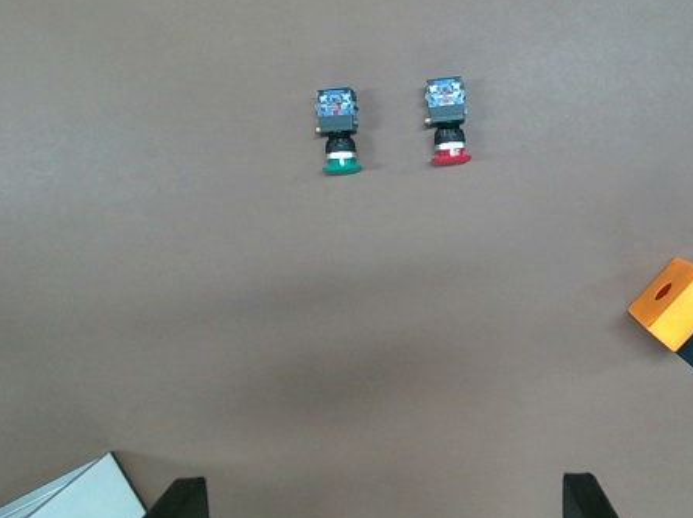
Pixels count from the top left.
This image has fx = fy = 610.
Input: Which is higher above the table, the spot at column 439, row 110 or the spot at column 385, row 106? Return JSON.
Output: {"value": "spot at column 439, row 110"}
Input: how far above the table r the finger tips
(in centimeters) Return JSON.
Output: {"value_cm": 45.9}
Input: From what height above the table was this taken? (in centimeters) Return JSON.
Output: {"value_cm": 60.8}
